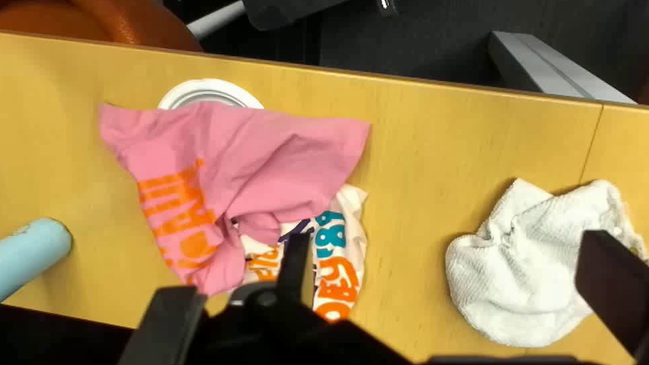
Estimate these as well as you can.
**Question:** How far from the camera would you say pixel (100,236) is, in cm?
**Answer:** Approximately 77.8cm

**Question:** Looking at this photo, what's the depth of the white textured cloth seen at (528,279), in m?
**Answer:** Approximately 0.577m

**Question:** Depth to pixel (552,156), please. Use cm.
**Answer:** Approximately 56.8cm

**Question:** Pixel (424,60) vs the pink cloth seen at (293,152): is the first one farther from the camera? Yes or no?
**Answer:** Yes

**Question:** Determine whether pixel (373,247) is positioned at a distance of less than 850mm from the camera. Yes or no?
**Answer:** Yes

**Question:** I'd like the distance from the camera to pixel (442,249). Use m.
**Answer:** Approximately 0.648m

